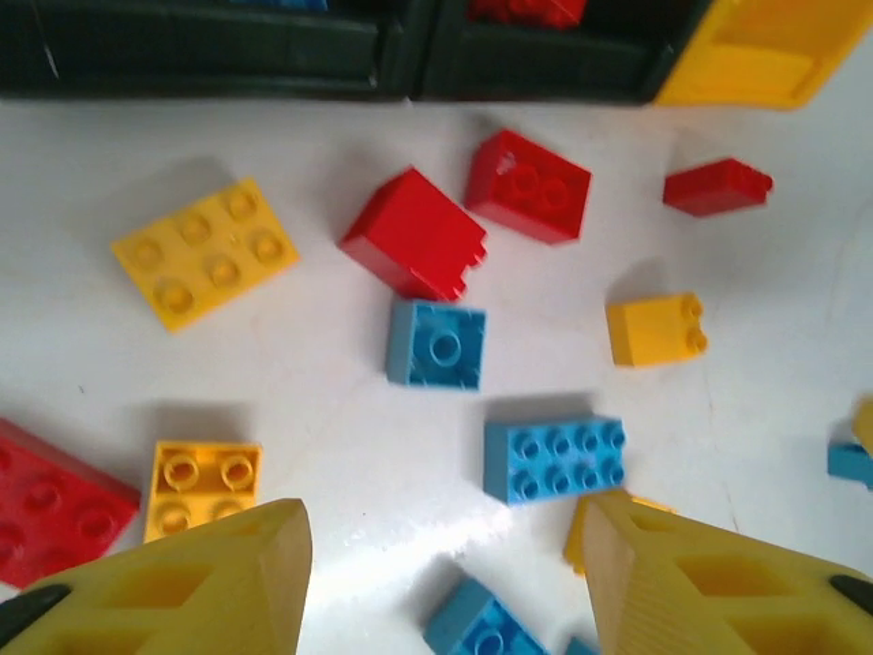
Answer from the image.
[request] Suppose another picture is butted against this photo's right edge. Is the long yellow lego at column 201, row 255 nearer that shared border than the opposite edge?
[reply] no
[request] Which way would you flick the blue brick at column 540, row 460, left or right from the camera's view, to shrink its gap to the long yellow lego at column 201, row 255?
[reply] left
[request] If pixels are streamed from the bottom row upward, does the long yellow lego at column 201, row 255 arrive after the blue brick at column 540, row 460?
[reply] yes
